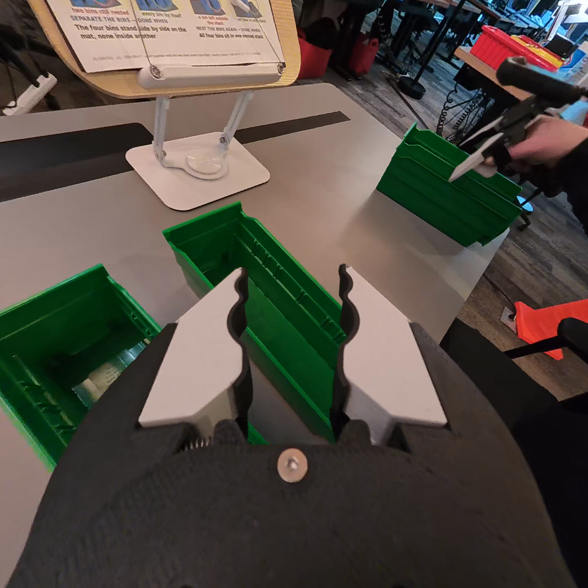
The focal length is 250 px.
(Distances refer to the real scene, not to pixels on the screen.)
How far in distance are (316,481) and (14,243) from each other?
460mm

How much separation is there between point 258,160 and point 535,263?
8.385ft

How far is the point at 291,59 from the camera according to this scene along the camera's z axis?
15.85 inches

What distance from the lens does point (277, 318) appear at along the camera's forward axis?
36.8cm

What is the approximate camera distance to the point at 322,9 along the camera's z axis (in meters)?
2.311

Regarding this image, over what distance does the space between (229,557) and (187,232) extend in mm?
298

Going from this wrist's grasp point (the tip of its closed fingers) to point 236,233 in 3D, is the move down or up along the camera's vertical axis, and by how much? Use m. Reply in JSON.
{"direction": "up", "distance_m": 0.071}

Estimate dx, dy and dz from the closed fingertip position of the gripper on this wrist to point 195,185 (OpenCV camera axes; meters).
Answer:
(-0.177, -0.181, 0.294)

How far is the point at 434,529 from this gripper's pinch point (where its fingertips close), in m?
0.125

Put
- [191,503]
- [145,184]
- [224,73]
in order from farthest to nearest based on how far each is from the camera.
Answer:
1. [145,184]
2. [224,73]
3. [191,503]

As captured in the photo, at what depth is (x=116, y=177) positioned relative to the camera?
410 millimetres

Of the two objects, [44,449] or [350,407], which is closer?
[350,407]

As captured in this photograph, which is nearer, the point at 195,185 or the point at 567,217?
the point at 195,185

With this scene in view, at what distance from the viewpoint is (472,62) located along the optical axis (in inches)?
52.22

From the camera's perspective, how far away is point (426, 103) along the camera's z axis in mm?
3192

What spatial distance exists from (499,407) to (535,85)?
20.57 inches

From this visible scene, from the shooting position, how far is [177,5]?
0.948 ft

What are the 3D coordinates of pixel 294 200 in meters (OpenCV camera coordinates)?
(0.000, -0.194, 0.509)

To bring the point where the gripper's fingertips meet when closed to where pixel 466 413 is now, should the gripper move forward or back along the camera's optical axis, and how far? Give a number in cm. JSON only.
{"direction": "back", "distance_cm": 8.9}

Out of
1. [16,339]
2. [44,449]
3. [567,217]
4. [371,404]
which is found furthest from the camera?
[567,217]

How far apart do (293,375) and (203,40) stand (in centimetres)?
44.5

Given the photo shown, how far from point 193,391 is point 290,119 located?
2.536 ft

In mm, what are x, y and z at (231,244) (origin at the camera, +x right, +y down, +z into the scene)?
(-93, -74, 367)

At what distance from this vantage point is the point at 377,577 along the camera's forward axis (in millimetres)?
37

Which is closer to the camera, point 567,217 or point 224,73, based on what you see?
point 224,73

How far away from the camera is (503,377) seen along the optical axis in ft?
1.473

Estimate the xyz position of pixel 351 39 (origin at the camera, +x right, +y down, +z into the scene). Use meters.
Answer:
(0.627, -2.765, 2.679)
